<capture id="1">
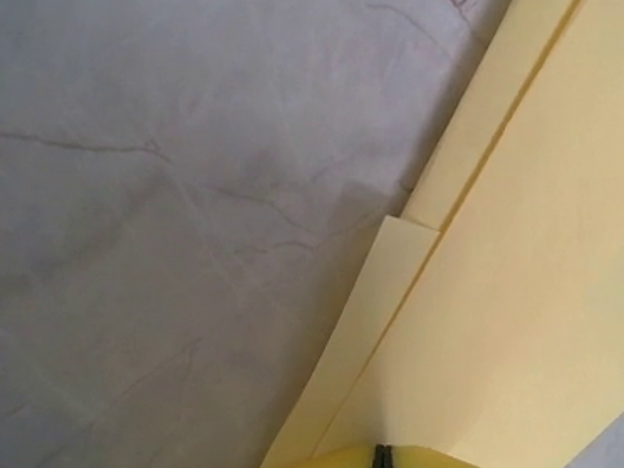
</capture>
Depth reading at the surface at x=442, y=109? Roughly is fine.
about 79 millimetres
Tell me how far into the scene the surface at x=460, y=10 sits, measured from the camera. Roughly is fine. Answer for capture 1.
about 75 millimetres
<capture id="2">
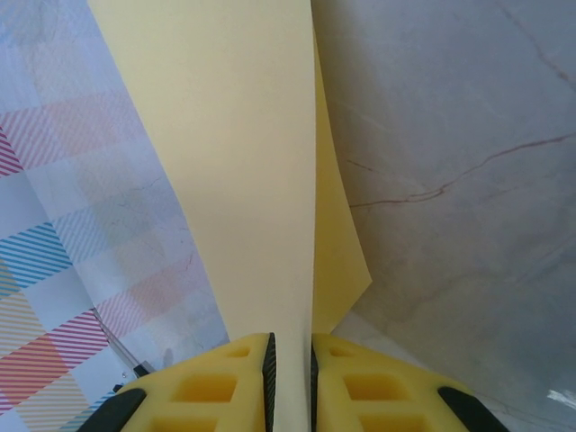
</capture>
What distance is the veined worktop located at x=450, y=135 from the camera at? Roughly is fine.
about 63 millimetres
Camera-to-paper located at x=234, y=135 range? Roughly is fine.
about 109 millimetres
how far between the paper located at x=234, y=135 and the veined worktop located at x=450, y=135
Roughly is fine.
about 65 millimetres
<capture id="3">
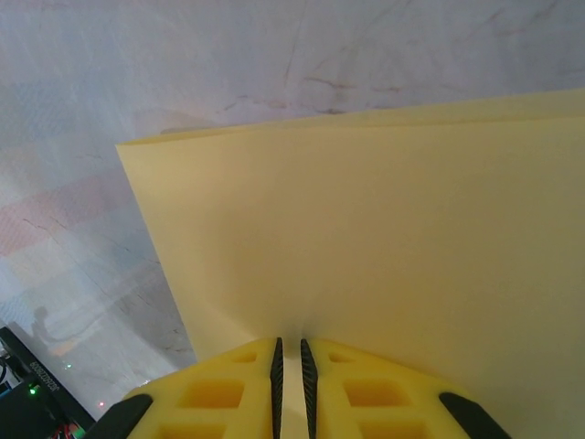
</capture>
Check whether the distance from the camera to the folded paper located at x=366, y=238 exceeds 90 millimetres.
no
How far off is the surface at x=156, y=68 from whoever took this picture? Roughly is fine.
about 80 millimetres
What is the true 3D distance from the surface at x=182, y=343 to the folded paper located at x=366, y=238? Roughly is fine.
about 101 millimetres
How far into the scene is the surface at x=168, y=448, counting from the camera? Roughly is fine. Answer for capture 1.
about 74 millimetres
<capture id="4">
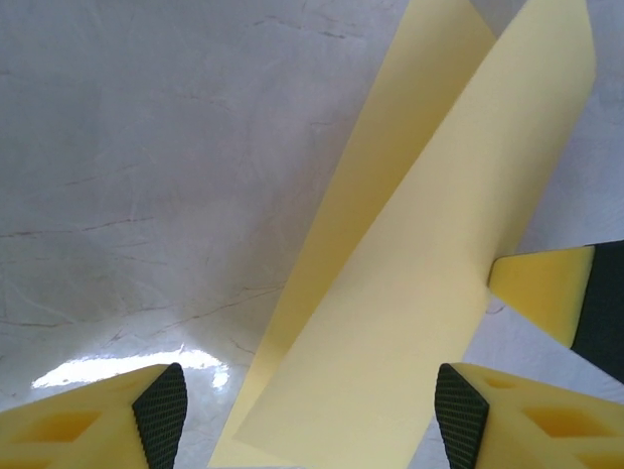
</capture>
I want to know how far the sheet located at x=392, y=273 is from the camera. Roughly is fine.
about 151 millimetres
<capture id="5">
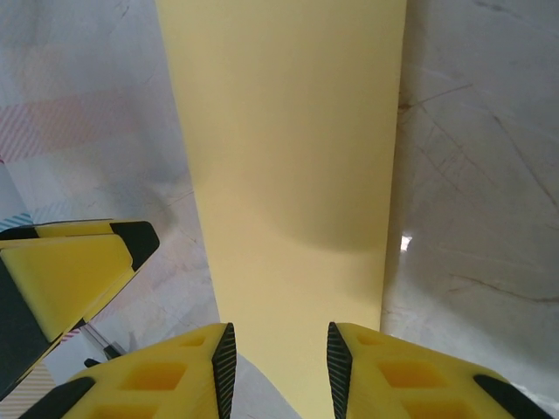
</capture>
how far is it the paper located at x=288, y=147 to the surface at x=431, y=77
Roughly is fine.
about 47 millimetres
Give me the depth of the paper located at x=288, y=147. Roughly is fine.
about 109 millimetres
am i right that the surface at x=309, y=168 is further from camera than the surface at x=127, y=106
no
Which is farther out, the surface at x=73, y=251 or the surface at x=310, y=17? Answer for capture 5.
the surface at x=73, y=251
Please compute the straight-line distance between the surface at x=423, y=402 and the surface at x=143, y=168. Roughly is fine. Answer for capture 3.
about 82 millimetres
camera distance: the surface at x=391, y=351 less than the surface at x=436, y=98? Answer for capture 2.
no
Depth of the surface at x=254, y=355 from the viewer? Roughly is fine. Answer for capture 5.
about 186 millimetres
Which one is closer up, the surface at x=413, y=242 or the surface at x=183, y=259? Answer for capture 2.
the surface at x=413, y=242
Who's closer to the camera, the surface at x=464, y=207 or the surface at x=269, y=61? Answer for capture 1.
the surface at x=269, y=61
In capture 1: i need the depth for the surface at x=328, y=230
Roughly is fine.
about 76 millimetres
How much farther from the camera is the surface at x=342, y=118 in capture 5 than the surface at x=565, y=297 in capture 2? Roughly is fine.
31 millimetres
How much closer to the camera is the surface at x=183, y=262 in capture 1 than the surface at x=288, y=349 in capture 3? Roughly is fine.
28 millimetres
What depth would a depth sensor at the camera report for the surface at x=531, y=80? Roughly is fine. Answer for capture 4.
about 172 millimetres
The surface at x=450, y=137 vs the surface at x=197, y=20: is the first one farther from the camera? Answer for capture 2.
no
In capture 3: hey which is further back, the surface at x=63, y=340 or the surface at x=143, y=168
the surface at x=63, y=340
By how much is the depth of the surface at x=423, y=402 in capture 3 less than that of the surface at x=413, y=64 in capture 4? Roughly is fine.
85 millimetres
